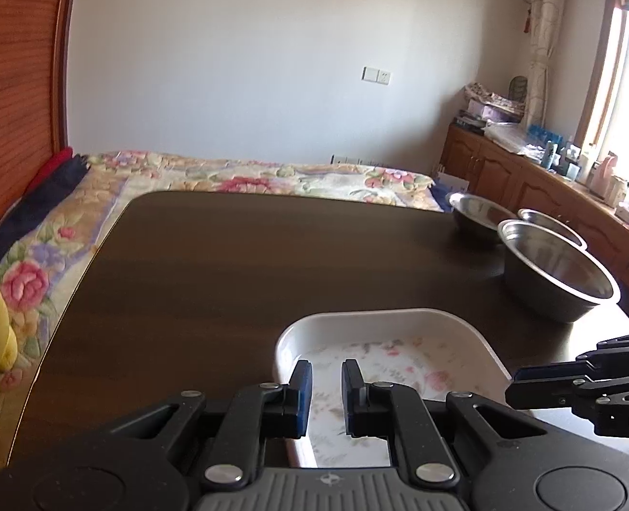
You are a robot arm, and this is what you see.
the worktop at x=232, y=265 depth (from camera): 337 millimeters
the surface at x=280, y=216 distance from the worktop at x=232, y=265: 124 millimeters
range to the surface at x=534, y=429: 67 millimeters
measured depth of the surface at x=540, y=174: 1474 millimeters
the surface at x=280, y=216 range from camera: 441 millimeters
d(the surface at x=540, y=174, the surface at x=230, y=356): 1761 millimeters
depth reading for the surface at x=468, y=201: 523 millimeters
